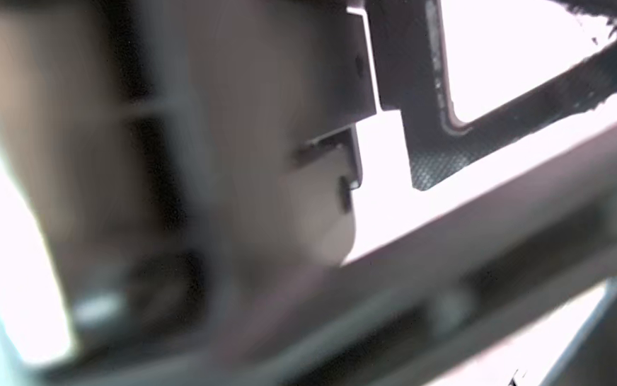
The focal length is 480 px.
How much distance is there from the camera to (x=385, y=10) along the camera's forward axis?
120 mm

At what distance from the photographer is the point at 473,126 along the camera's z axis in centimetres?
11.7

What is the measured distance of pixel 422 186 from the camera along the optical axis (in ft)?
0.41

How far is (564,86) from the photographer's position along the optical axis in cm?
10.5

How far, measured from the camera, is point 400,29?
4.70 inches
